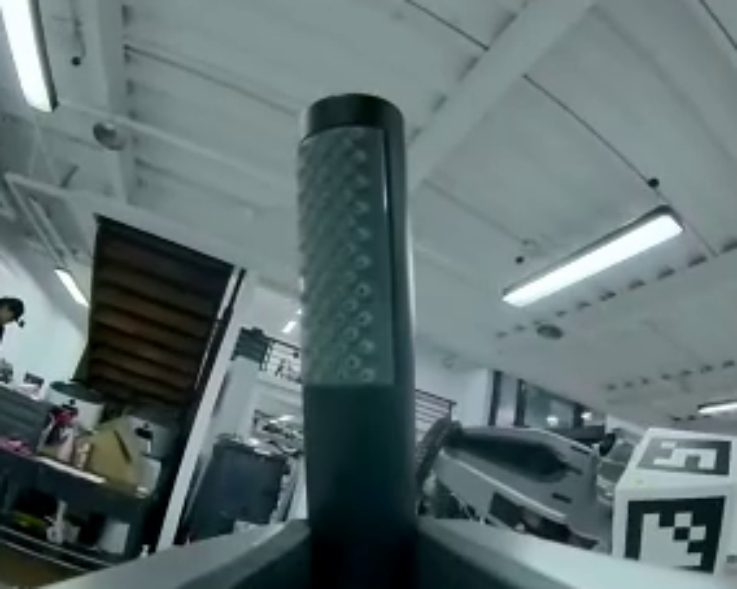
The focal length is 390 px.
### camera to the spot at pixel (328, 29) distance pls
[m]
The spot at pixel (328, 29) appears at a camera distance of 1.51m.

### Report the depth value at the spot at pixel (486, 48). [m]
Judging by eye, the spot at pixel (486, 48) is 1.45m from the camera.

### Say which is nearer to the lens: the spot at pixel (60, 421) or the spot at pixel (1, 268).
In the depth comparison of the spot at pixel (60, 421) and the spot at pixel (1, 268), the closer one is the spot at pixel (60, 421).

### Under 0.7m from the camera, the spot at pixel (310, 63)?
No.

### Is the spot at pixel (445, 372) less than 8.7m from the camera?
Yes.

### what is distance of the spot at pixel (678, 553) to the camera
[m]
The spot at pixel (678, 553) appears at a camera distance of 0.15m.

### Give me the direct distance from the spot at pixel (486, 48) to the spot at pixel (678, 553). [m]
The distance separating the spot at pixel (486, 48) and the spot at pixel (678, 553) is roughly 1.76m.

